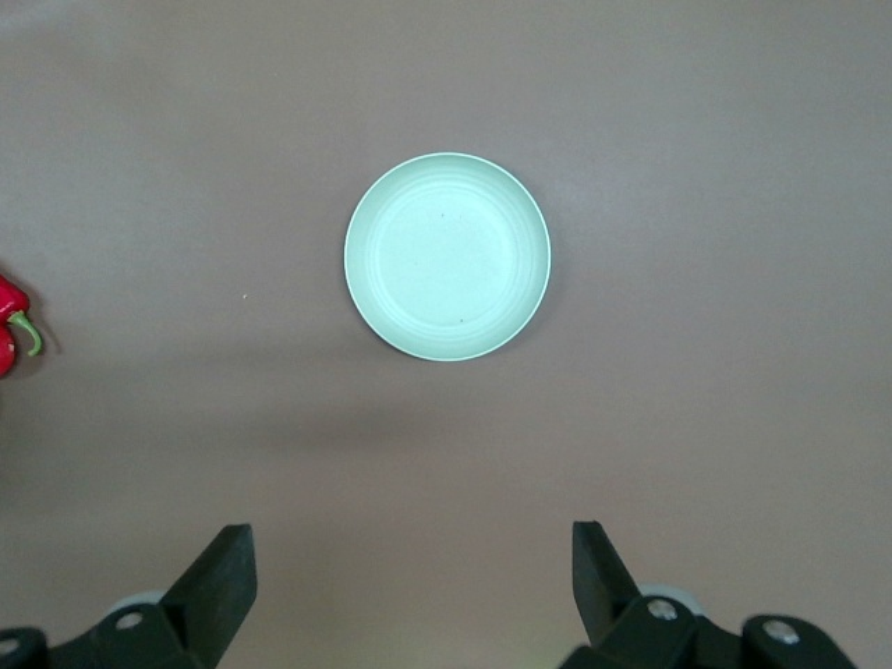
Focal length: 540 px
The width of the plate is 0.22 m.
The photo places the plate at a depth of 0.60 m.
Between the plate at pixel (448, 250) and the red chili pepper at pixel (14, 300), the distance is 0.49 m.
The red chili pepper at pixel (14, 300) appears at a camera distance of 0.60 m.
